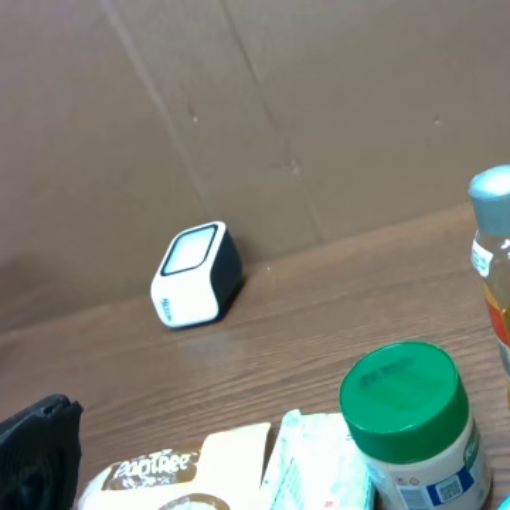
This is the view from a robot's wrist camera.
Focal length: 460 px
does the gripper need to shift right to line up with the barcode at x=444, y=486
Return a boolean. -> true
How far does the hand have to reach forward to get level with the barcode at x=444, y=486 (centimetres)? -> about 8.9 centimetres
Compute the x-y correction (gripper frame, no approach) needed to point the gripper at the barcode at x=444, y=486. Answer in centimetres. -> right: 6.1 centimetres and down: 13.1 centimetres
